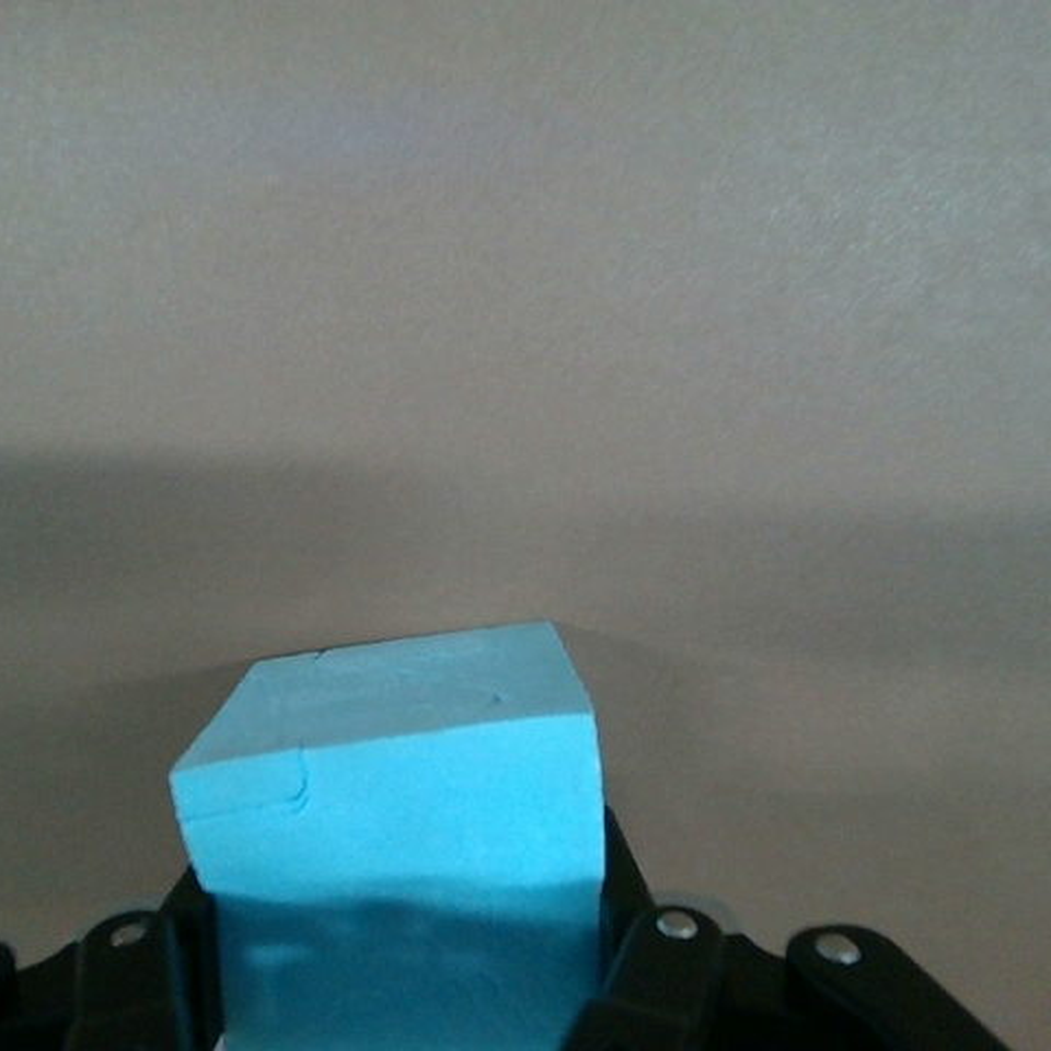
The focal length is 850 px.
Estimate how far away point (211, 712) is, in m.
0.183
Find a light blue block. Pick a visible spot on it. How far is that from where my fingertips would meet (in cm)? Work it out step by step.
Where the fingertips would meet: pixel (422, 837), depth ≈ 16.4 cm
Light blue block: pixel (393, 800), depth ≈ 11.4 cm
Ahead = object depth - fingertip depth = 11.4 - 16.4 = -5.0 cm
Right of the fingertips ≈ -0.1 cm
Down from the fingertips ≈ -2.3 cm
Total distance = sqrt(ahead^2 + right^2 + down^2) = sqrt((-5.0)^2 + (-0.1)^2 + (-2.3)^2) = 5.5 cm
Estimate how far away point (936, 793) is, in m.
0.183
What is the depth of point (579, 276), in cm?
16.4
